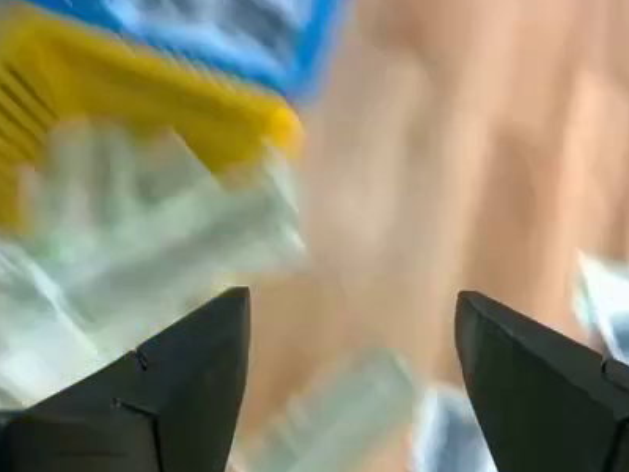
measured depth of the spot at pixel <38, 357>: 17.0 cm
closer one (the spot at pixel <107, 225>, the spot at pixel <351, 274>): the spot at pixel <107, 225>
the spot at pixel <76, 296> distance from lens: 16.5 cm
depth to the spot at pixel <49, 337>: 16.8 cm
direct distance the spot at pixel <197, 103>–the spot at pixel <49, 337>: 9.9 cm
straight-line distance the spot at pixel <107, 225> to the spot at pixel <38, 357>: 4.9 cm
